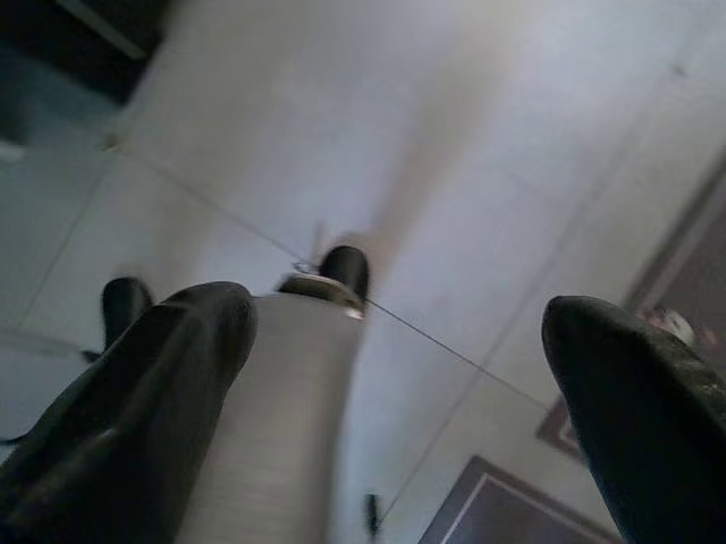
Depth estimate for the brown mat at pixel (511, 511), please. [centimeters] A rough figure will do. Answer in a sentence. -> It's 66 centimeters away.
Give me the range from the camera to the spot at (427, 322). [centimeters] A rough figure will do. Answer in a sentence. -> The depth is 62 centimeters.
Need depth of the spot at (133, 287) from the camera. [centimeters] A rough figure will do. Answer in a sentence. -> That's 62 centimeters.
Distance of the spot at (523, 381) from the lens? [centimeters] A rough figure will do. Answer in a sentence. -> It's 63 centimeters away.
